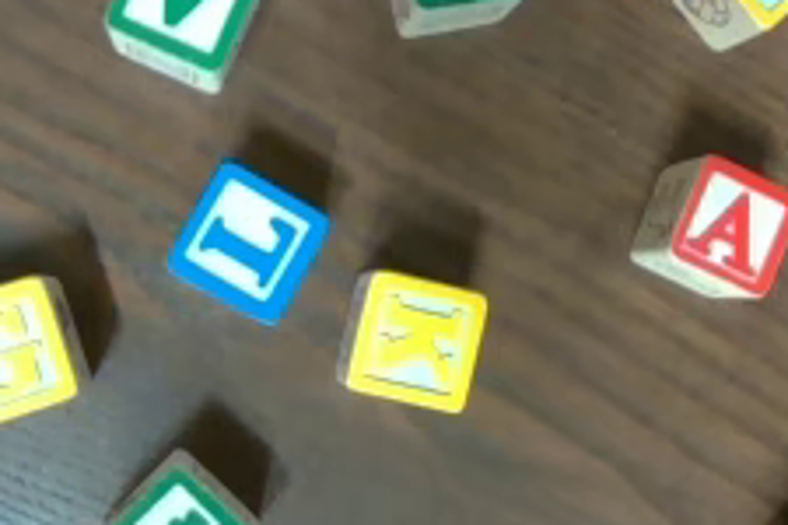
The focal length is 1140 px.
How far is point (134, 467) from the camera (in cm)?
29.8
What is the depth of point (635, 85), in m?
0.32
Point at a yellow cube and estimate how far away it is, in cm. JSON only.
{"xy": [8, 358], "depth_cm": 26.4}
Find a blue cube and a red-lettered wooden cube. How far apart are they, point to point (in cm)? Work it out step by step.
Blue cube: at (257, 236), depth ≈ 27.4 cm
Red-lettered wooden cube: at (716, 229), depth ≈ 29.3 cm
Offset in the image plane ≈ 11.6 cm
Depth offset = 29.3 - 27.4 = 1.9 cm
Straight-line distance = sqrt(offset in the image plane^2 + depth offset^2) = sqrt(11.6^2 + 1.9^2) = 11.8 cm
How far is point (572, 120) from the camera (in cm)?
31.8
